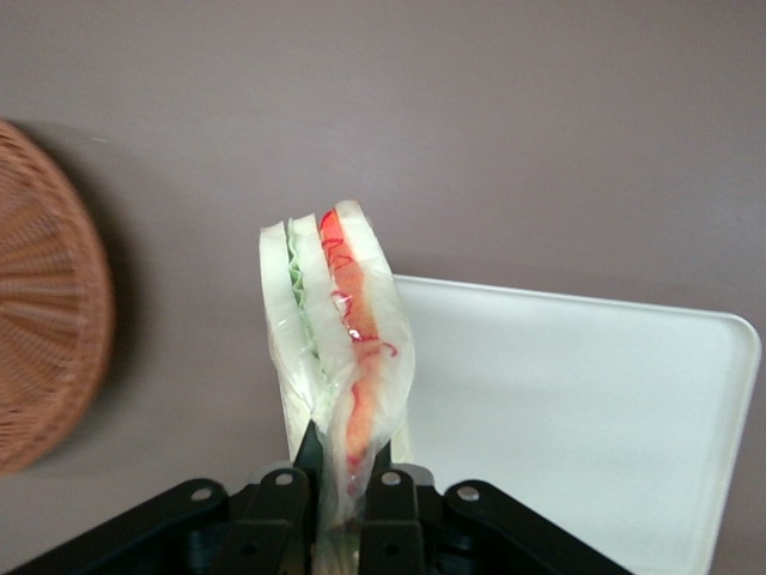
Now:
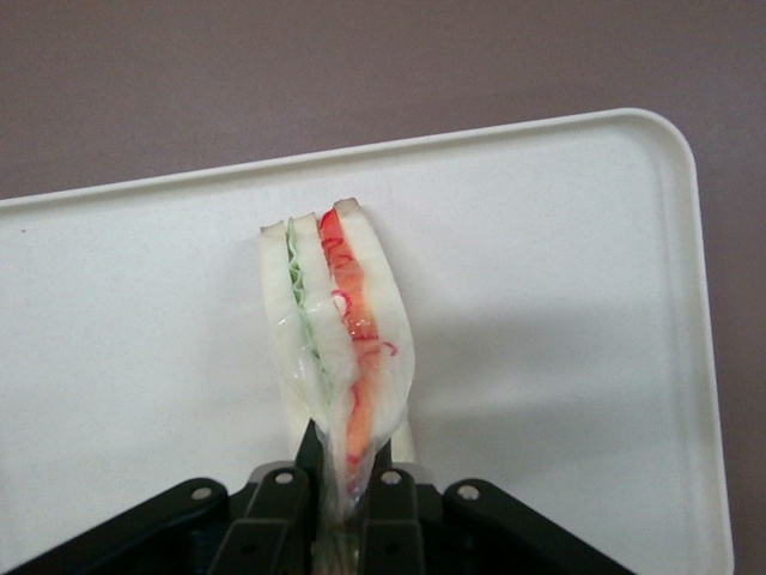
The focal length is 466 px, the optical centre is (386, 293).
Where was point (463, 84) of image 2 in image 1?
[653, 273]
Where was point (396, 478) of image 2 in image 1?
on the gripper
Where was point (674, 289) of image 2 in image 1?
[729, 415]
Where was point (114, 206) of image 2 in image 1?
[443, 287]
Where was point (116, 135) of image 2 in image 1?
[456, 248]
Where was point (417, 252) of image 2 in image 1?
[598, 357]
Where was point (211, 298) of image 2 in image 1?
[479, 352]
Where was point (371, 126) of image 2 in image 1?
[596, 282]
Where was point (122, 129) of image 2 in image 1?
[461, 246]
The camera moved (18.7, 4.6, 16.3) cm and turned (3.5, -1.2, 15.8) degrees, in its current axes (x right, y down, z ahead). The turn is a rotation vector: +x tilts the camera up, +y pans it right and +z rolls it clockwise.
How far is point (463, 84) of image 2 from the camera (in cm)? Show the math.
In image 1: (653, 273)
Lens distortion: small
With the camera's turn undone = (653, 273) rotated by (-3.5, 1.2, -15.8) degrees = (653, 227)
Shift in x = 653 - 463 = 190 px
Pixels from centre = 653 - 386 = 267 px
Depth = (focal length * move right - pixels from centre * move ahead) / shift = (466 * 18.7 - 267 * 16.3) / 190 = (8714.2 - 4352.1) / 190 = 4362.1 / 190 = 23.0 cm
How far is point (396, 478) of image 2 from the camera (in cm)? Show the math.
In image 1: it moves with the camera, so can't triangulate
Depth by eye: about 11.7 cm
